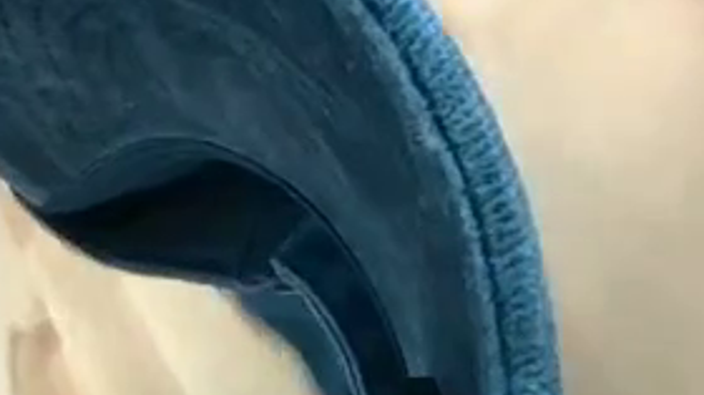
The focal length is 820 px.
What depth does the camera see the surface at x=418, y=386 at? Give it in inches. About 4 in.
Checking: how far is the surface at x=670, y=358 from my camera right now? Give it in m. About 0.22 m.
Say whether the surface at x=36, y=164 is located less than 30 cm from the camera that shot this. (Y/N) Y.
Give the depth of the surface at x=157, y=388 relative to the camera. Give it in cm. About 33 cm.
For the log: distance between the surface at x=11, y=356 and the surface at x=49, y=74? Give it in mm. About 279 mm.
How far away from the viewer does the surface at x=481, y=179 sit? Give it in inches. About 3 in.
